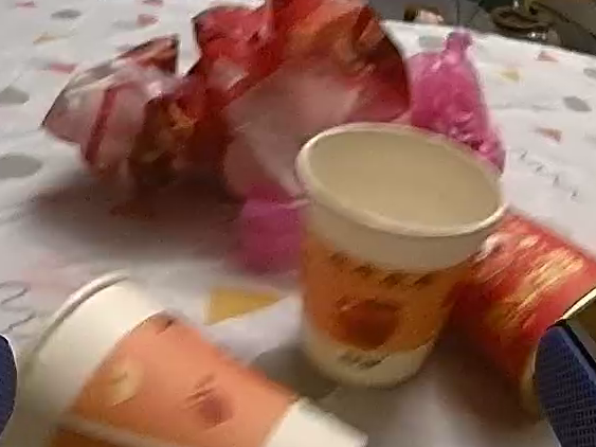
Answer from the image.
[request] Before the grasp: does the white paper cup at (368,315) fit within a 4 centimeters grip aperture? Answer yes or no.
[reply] No
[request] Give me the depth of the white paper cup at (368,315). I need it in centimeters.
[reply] 21.1 centimeters
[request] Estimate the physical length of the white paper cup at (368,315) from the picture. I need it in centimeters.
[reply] 9.6 centimeters
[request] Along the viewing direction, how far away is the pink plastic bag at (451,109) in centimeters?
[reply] 36.3 centimeters
